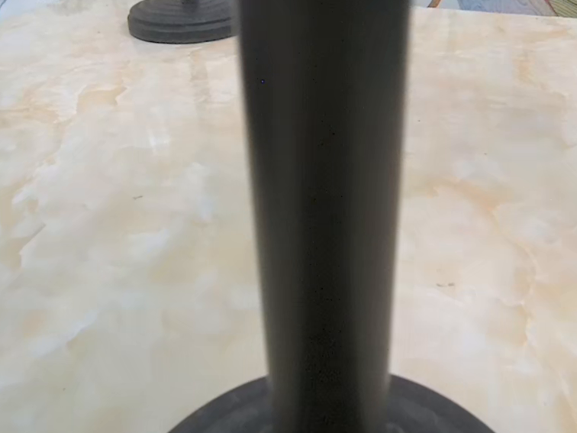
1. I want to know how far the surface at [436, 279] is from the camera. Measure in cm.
approx. 19.9 cm
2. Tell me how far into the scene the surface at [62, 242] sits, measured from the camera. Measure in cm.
approx. 23.1 cm
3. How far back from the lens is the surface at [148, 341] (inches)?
approx. 7.3 in
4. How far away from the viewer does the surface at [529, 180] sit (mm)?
approx. 249 mm
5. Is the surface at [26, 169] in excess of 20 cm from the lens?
yes
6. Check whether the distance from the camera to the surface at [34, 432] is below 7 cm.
no
